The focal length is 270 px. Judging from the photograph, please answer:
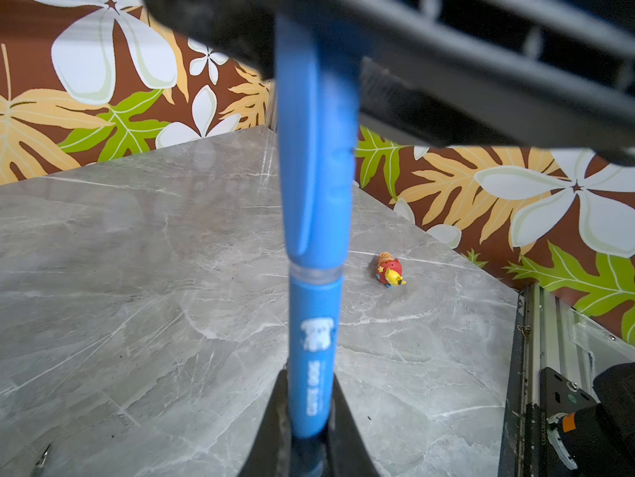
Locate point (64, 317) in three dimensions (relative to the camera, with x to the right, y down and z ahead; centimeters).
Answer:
(-27.5, 8.0, 27.9)

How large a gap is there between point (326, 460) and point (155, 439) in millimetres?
248

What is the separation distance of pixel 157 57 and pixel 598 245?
2.721 feet

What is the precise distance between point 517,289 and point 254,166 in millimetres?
626

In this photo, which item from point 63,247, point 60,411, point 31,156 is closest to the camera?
point 60,411

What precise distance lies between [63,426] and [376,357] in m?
0.327

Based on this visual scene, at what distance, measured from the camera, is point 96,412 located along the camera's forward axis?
0.235m

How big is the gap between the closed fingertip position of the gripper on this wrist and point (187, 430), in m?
0.226

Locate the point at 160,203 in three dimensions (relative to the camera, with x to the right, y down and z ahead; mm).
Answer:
(-261, -55, 431)

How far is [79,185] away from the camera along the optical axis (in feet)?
1.332

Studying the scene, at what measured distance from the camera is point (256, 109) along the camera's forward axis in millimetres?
707

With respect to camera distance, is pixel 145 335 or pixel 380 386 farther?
pixel 380 386

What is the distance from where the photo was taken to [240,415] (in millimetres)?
268

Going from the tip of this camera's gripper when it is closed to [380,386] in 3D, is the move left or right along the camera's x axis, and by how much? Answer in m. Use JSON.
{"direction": "right", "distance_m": 0.081}

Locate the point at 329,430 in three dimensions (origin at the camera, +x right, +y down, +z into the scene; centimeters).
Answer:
(0.3, 4.7, 7.1)

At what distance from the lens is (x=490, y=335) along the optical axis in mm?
442

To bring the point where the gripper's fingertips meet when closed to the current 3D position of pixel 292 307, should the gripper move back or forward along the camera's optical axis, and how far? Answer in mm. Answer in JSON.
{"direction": "back", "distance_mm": 33}

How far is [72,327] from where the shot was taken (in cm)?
27.4

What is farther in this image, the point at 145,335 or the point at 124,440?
the point at 145,335

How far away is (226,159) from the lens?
57.5 cm

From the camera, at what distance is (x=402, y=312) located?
1.383ft

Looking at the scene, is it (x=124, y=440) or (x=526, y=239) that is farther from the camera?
(x=526, y=239)

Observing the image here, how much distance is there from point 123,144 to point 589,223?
0.844 metres

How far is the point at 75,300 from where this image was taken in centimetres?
29.3

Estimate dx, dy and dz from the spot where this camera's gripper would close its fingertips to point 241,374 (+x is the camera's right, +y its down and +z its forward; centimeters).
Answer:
(-7.9, 9.1, 20.0)

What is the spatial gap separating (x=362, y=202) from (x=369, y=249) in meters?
0.144

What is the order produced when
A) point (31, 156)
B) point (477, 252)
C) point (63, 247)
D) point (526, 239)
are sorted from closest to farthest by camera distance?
point (63, 247)
point (31, 156)
point (526, 239)
point (477, 252)
